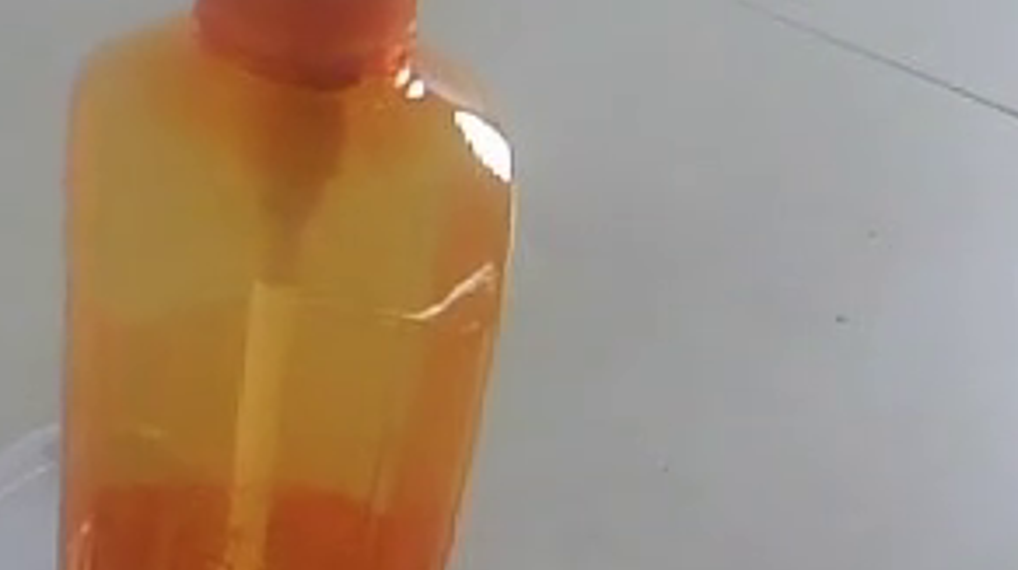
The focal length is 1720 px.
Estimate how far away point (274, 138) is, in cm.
26.9
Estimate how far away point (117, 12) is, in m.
0.748
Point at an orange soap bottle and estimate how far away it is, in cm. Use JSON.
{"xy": [288, 194], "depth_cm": 27.1}
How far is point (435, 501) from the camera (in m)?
0.302
